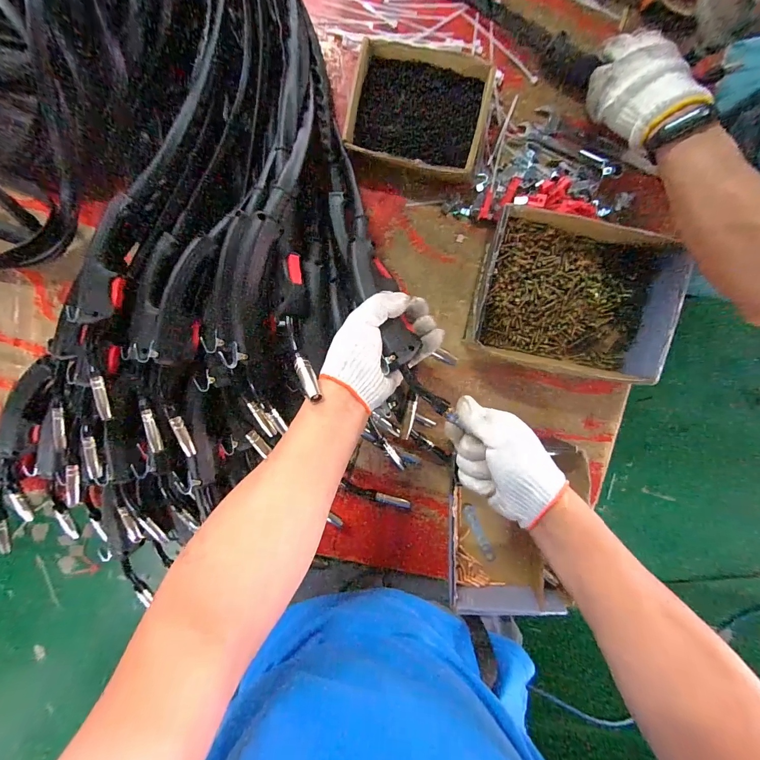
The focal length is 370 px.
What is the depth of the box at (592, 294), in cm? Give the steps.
Edge pixels: (479, 270), (679, 319)
Real size ≈ 27.5 cm
Apparent size = √((679 − 479)² + (319 − 270)²) = 206 px
Distance from the camera = focal length × real size ÷ apparent size = 370 × 27.5 ÷ 206 = 49.4 cm
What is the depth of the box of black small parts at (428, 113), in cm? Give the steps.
Edge pixels: (347, 105), (487, 128)
Real size ≈ 18.8 cm
Apparent size = √((487 − 347)² + (128 − 105)²) = 142 px
Distance from the camera = focal length × real size ÷ apparent size = 370 × 18.8 ÷ 142 = 49.0 cm
